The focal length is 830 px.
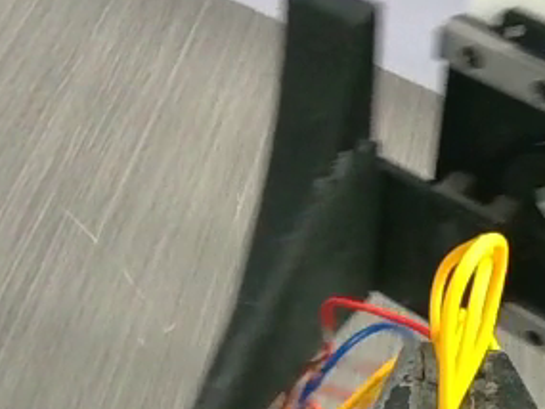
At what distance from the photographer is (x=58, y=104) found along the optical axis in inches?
22.60

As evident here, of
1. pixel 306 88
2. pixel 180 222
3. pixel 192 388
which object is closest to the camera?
pixel 306 88

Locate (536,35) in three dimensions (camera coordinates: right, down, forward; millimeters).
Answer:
(59, -38, 180)

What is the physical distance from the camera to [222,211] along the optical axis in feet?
1.84

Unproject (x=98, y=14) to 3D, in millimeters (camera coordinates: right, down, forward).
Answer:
(-115, -131, 625)

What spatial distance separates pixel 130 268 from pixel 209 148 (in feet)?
0.35

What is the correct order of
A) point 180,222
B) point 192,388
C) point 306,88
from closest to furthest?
point 306,88 < point 192,388 < point 180,222

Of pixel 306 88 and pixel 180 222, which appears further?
pixel 180 222

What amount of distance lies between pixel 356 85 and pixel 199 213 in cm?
37.1

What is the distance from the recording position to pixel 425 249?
22.3 centimetres

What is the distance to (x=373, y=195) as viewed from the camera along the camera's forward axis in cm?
21.8

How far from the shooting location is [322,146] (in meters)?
0.20

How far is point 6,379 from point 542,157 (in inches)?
13.90

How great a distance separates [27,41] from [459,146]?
443mm

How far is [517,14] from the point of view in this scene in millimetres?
182

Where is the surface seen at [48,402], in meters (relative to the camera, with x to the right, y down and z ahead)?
(-0.113, 0.104, 0.464)

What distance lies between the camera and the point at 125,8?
636 mm

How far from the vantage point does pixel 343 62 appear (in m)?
0.19

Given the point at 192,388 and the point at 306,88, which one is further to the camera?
the point at 192,388

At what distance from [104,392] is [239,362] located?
0.29 metres

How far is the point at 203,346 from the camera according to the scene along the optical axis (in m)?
0.50

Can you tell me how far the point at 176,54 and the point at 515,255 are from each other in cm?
45.0
